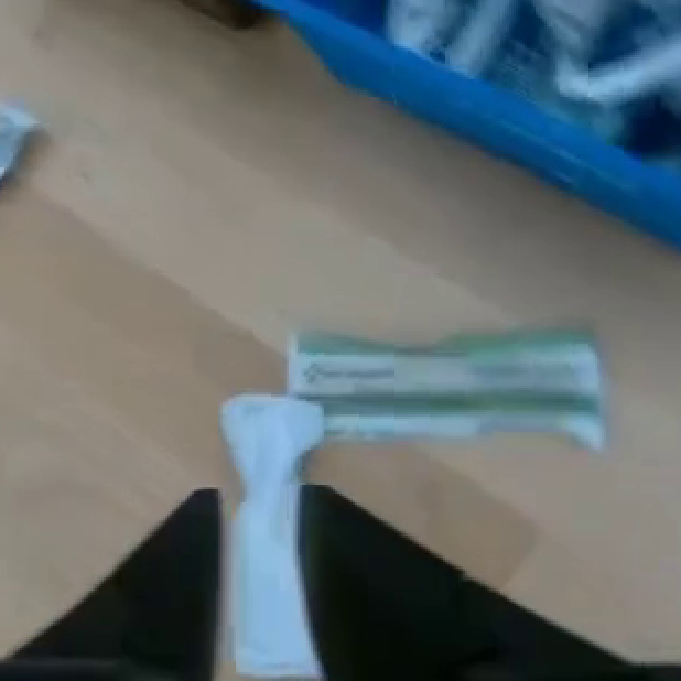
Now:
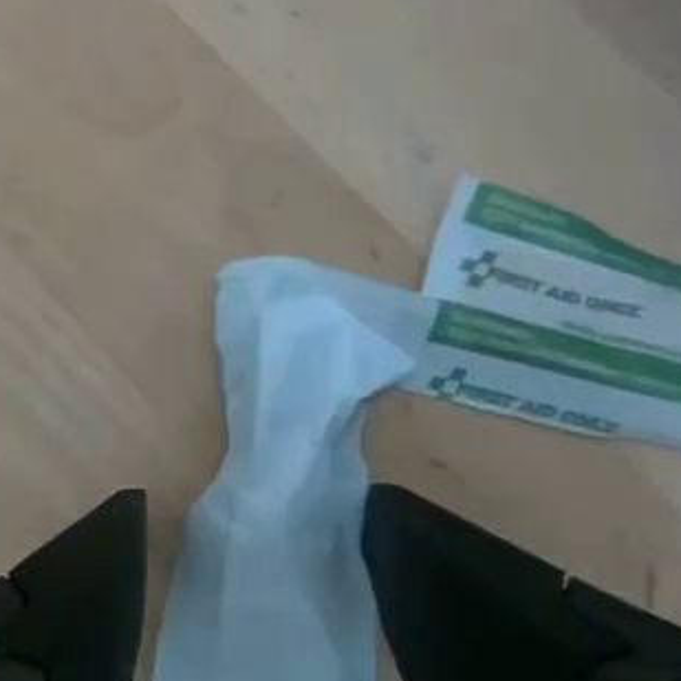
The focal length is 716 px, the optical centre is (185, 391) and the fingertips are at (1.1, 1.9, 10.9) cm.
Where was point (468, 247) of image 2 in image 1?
[303, 364]
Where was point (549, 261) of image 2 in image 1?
[341, 360]
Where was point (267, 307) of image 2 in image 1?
[244, 420]
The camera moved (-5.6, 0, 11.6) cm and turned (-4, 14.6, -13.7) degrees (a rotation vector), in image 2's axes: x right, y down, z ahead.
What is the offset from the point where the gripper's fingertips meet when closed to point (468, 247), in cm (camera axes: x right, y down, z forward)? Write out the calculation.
Match in image 1: (303, 364)
Lens distortion: small
Without the rotation = (303, 364) rotated by (4, -14.6, 13.7) degrees = (130, 321)
Shift in x = 130 − 468 = -338 px
Pixels from centre = 130 − 185 = -55 px
Depth = (focal length × move right − pixels from centre × move ahead) / shift = (716 × (-5.6) − (-55) × 11.6) / (-338) = (-4009.6 − (-638)) / (-338) = -3371.6 / (-338) = 10.0 cm
Right of the camera = (x − centre x) × depth / focal length = (468 − 185) × 10.0 / 716 = 4.0 cm
Down from the camera = (y − centre y) × depth / focal length = (247 − 391) × 10.0 / 716 = -2.0 cm
From the fingertips = (right, down, depth) − fingertips = (4.0, -2.0, 10.0) − (1.1, 1.9, 10.9) = (2.9, -3.9, -0.9) cm
Between the fingers? no
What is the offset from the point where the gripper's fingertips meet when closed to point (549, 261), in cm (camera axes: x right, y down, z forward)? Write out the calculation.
Match in image 1: (341, 360)
Lens distortion: small
Without the rotation = (341, 360) rotated by (4, -14.6, 13.7) degrees = (167, 327)
Shift in x = 167 − 549 = -382 px
Pixels from centre = 167 − 185 = -18 px
Depth = (focal length × move right − pixels from centre × move ahead) / shift = (716 × (-5.6) − (-18) × 11.6) / (-382) = (-4009.6 − (-208.8)) / (-382) = -3800.8 / (-382) = 9.9 cm
Right of the camera = (x − centre x) × depth / focal length = (549 − 185) × 9.9 / 716 = 5.0 cm
Down from the camera = (y − centre y) × depth / focal length = (261 − 391) × 9.9 / 716 = -1.8 cm
From the fingertips = (right, down, depth) − fingertips = (5.0, -1.8, 9.9) − (1.1, 1.9, 10.9) = (3.9, -3.7, -1.0) cm
Between the fingers? no
